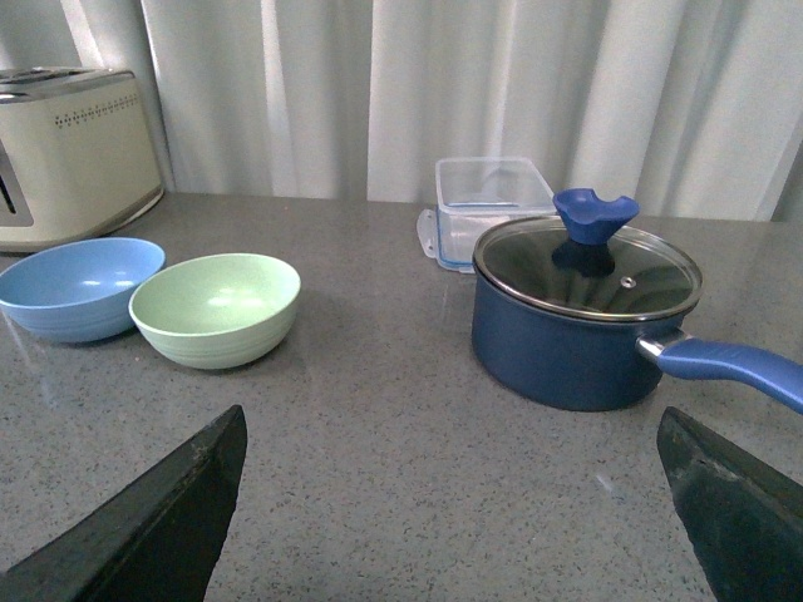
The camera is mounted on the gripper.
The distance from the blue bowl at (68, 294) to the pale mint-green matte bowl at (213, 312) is 5.9 inches.
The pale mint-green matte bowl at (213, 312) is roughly 5.1 inches across.
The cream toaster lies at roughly 22.8 inches from the camera.
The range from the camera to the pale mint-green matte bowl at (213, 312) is 18.3 inches.
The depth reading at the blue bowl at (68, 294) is 18.9 inches.
